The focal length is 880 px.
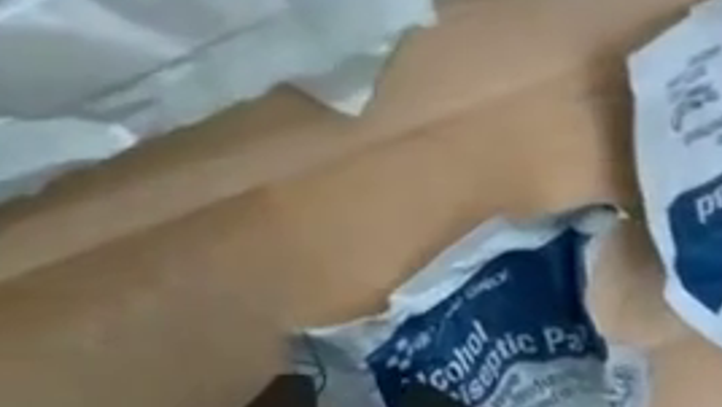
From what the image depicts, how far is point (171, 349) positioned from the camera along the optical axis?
9.1 cm

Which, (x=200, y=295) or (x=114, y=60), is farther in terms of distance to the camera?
(x=200, y=295)

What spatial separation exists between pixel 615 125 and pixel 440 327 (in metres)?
0.03

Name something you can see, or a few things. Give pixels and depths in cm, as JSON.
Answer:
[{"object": "crumpled dark-blue-printed sachet", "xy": [491, 332], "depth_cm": 10.5}]

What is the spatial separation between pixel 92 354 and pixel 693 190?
71 millimetres

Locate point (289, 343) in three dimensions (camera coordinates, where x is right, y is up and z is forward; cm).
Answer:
(-0.8, -1.6, 9.7)

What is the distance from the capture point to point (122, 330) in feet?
0.29

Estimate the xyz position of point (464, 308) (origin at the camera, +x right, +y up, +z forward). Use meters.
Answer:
(0.012, -0.012, 0.103)

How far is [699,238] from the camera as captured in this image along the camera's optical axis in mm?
110

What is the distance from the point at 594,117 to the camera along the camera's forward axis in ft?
0.34

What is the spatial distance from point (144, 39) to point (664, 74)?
6.0 centimetres

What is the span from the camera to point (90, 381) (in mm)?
87

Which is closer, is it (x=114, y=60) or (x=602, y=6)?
(x=114, y=60)

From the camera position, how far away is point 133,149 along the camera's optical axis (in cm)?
8.1

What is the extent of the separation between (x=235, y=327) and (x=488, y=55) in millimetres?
39

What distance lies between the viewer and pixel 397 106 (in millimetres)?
93

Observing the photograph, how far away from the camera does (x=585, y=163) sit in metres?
0.11
